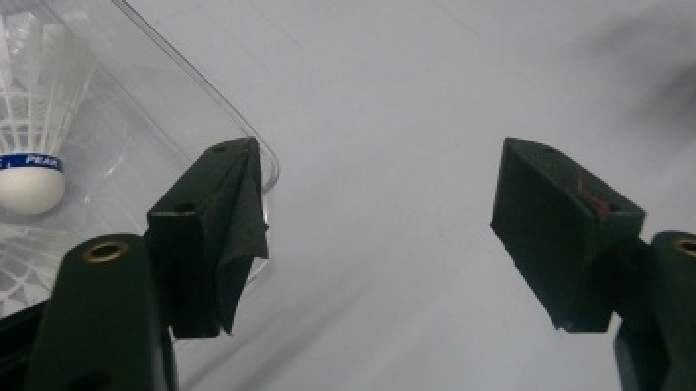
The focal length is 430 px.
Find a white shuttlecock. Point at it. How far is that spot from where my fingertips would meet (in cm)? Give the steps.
Where the fingertips would meet: at (379, 178), depth: about 10.8 cm
White shuttlecock: at (20, 65), depth: about 17.7 cm
Forward = object depth - fingertip depth = 17.7 - 10.8 = 6.9 cm
Right of the fingertips: about -14.7 cm
Down from the fingertips: about -5.0 cm
Straight-line distance = sqrt(forward^2 + right^2 + down^2) = sqrt(6.9^2 + (-14.7)^2 + (-5.0)^2) = 17.0 cm
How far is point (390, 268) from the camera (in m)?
0.22
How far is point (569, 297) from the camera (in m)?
0.08
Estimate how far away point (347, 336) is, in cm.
19.8
